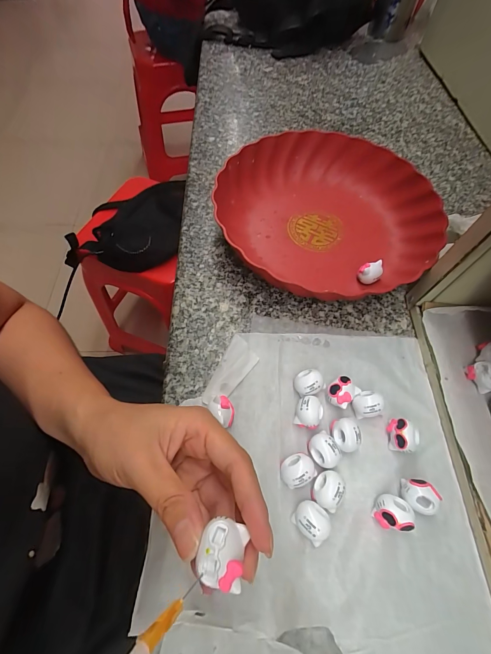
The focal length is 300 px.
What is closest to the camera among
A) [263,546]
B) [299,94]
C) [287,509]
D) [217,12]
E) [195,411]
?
[263,546]

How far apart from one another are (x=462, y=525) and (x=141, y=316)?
1.231 meters

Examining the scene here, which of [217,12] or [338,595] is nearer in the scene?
[338,595]

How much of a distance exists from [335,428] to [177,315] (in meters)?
0.179

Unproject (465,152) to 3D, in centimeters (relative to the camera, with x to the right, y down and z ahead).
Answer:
(33.1, -26.3, 44.9)

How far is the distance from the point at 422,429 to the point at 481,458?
42 millimetres

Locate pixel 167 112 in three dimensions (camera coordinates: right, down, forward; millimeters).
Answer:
(-426, -1173, 1629)

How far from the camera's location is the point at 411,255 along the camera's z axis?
0.329 meters

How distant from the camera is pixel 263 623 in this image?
0.589 feet

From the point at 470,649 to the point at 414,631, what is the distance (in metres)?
0.039

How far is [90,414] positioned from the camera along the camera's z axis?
18.2cm

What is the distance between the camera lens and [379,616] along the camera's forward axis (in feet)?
0.608

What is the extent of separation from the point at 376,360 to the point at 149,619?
0.253 metres

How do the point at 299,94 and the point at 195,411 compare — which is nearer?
the point at 195,411

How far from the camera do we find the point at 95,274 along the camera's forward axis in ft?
2.393

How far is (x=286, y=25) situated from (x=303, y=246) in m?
0.514

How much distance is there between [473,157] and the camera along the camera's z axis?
0.444m

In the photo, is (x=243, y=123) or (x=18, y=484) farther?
(x=243, y=123)

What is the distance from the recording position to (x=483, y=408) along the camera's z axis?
0.249 metres

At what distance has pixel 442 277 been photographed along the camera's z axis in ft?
0.849

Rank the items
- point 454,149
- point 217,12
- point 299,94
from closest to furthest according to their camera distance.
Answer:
point 454,149 < point 299,94 < point 217,12

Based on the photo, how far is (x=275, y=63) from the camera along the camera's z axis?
56.7cm

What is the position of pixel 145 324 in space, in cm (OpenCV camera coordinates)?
(-43.3, -0.9, 129.3)
